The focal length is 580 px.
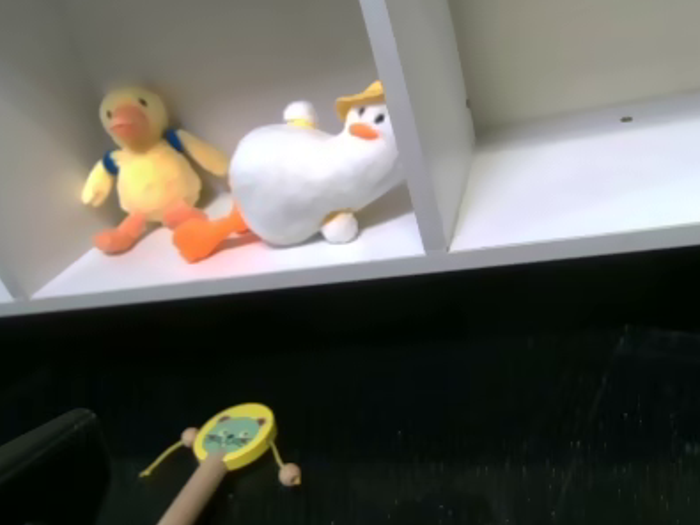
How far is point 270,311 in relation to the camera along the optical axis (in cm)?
49.9

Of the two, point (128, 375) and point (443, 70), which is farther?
point (128, 375)

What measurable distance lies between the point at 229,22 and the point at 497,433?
1.168 feet

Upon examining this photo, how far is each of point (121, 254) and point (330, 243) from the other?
0.190 m

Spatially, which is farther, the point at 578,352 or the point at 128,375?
the point at 128,375

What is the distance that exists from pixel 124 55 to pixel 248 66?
10.8cm

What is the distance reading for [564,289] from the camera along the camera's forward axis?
1.316ft

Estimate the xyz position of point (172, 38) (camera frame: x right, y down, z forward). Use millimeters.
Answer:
(-141, -180, 468)

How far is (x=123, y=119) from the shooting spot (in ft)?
1.475

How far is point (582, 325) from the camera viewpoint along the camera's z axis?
36.4 cm

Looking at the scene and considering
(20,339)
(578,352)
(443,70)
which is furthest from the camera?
(20,339)

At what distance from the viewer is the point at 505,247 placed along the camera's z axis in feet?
1.001

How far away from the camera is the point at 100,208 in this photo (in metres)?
0.500

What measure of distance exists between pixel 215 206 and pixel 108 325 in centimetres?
18.2

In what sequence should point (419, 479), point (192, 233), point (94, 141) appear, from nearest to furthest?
point (419, 479) < point (192, 233) < point (94, 141)

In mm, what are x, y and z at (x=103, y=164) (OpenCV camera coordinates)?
(-198, -80, 479)

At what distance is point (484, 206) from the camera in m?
0.352

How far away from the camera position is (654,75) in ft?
1.378

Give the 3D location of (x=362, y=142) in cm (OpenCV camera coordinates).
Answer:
(0.8, -7.0, 33.6)

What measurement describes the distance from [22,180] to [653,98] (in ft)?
1.572

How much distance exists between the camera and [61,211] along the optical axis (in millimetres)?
467

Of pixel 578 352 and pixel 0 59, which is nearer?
pixel 578 352

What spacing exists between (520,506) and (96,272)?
33.4 cm
